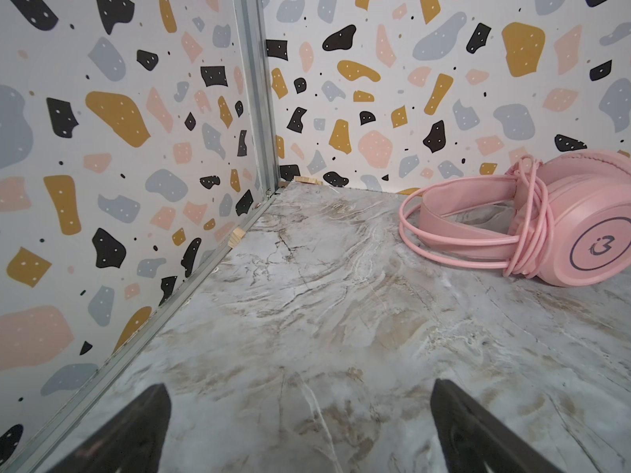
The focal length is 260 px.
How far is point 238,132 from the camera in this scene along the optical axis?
446 millimetres

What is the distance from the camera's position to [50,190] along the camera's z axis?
0.708 feet

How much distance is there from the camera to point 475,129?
41.4 cm

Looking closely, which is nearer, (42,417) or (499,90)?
(42,417)

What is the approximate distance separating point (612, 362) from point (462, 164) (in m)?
0.299

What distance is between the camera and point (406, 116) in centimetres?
43.2

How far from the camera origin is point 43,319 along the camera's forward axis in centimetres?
21.7

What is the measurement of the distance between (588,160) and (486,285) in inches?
6.12

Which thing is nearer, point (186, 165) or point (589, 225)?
point (589, 225)

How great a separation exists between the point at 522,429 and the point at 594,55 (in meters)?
0.407

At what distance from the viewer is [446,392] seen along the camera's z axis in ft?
0.275

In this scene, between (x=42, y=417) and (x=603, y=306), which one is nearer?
(x=42, y=417)

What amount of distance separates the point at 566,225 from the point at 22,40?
0.455 metres

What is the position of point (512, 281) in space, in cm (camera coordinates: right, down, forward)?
(20.6, 4.5, 28.9)

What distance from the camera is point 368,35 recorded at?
394mm

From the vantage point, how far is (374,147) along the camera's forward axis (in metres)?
0.469

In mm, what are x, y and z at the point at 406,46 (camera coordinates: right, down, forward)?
(125, -246, 388)
